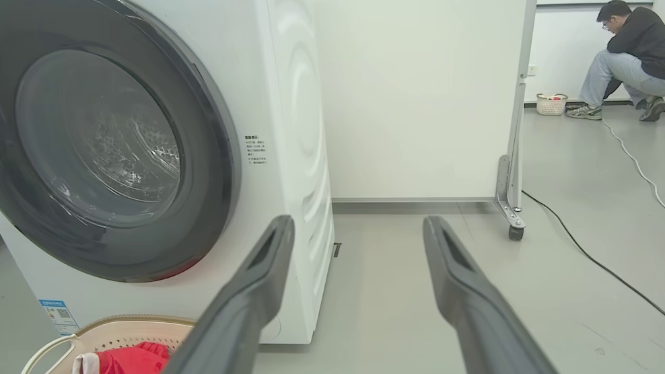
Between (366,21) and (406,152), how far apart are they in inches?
15.94

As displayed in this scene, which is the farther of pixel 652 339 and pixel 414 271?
pixel 414 271

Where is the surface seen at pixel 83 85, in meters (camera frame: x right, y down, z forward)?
(-0.387, -0.158, 0.519)

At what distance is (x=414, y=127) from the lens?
40.72 inches

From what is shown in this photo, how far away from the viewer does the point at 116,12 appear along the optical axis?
42.2 cm

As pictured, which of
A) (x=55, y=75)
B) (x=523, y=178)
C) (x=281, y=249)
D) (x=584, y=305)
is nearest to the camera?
(x=281, y=249)

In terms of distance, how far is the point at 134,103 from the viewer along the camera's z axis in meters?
0.52

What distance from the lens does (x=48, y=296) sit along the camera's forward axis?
2.220ft

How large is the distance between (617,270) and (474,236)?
35.4 centimetres

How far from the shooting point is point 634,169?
132.5 centimetres

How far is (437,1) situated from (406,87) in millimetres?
238

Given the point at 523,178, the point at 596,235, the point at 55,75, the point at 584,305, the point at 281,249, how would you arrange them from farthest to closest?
the point at 523,178, the point at 596,235, the point at 584,305, the point at 55,75, the point at 281,249

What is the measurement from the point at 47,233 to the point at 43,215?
3.2cm

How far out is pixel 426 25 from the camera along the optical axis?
91.9cm

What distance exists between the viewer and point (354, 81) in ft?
3.30

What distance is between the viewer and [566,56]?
242.8 centimetres

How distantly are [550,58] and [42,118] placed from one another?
2.99 meters

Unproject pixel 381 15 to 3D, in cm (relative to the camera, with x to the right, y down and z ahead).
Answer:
(13.8, -48.2, 92.5)

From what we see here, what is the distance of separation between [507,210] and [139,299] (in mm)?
1007

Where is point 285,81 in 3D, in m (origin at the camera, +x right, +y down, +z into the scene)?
(-0.074, -0.168, 0.529)

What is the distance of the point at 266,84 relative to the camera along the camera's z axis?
1.521ft

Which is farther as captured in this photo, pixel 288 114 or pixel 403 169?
pixel 403 169

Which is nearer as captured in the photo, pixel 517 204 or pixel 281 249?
pixel 281 249
